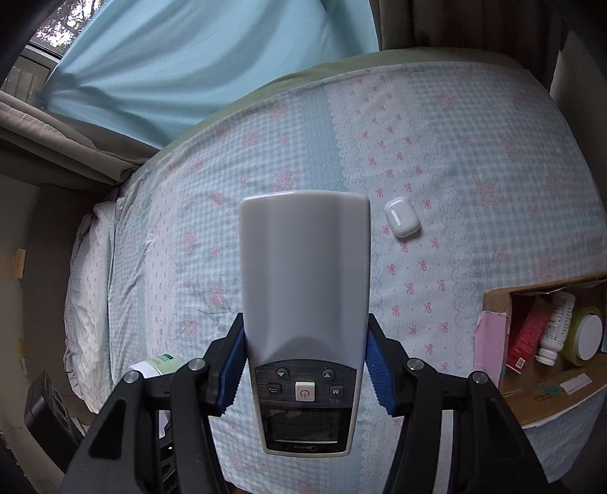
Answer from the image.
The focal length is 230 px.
What depth would a depth sensor at the camera report for the spot at [159, 161]?
A. 4 inches
B. 8 inches
C. 14 inches
D. 25 inches
D
Using depth, how far is the spot at [326, 145] from the spot at [455, 167]?
A. 21 inches
B. 14 inches
C. 9 inches
D. 6 inches
C
How far back from the lens is the spot at [218, 387]?
A. 3 inches
B. 5 inches
C. 1 inch
A
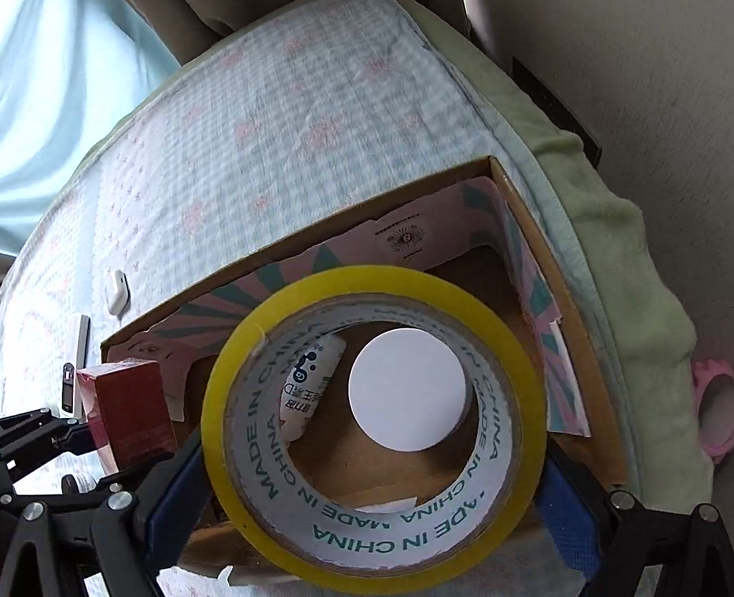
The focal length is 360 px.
What depth would a depth sensor at the camera report for the spot at [349, 204]?
A. 12 inches
B. 5 inches
C. 8 inches
D. 18 inches
A
Using depth, how far is the spot at [349, 204] from the spot at [85, 173]?
A. 45 inches
B. 25 inches
B
How far back from the lens is the spot at [395, 24]?
A. 22 inches
B. 61 inches
C. 37 inches
D. 14 inches
D
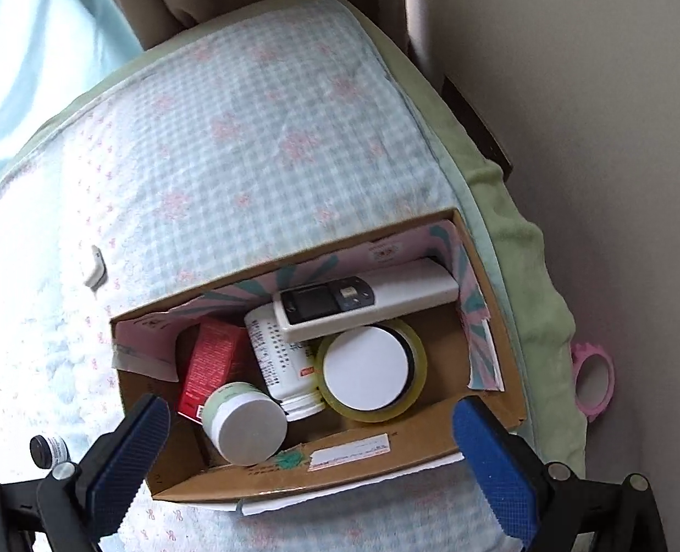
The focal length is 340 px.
What depth would a depth sensor at the camera report for the spot at [109, 65]?
A. 14 inches
B. 25 inches
B
Using depth, how far is the spot at [109, 65] from the spot at [507, 397]?
A. 43 inches
B. 70 inches
A
How far back from the lens is the spot at [557, 216]?
A. 12 inches
B. 18 inches
B
